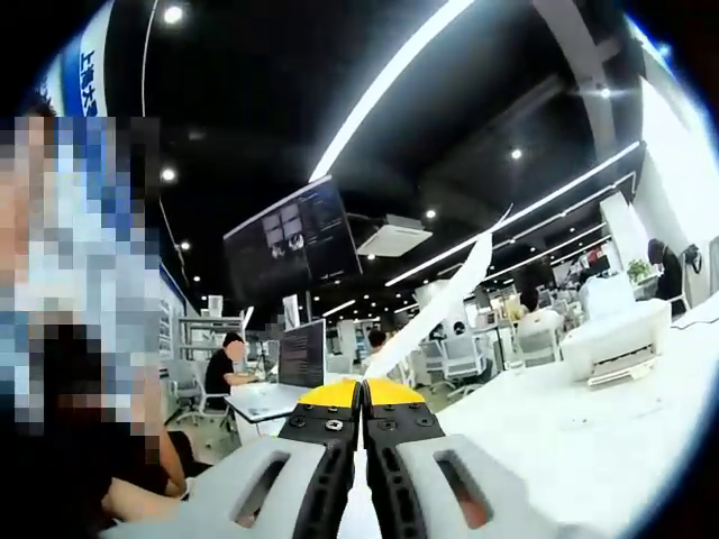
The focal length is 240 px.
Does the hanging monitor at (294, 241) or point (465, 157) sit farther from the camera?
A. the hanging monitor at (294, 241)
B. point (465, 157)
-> B
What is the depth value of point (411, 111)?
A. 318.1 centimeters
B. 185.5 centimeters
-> B
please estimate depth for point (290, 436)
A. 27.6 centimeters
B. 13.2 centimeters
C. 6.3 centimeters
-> C
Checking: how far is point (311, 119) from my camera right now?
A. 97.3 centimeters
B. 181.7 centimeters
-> B
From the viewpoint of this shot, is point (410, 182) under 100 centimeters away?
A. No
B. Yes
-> A
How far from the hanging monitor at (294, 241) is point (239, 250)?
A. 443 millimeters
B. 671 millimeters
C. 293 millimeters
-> C
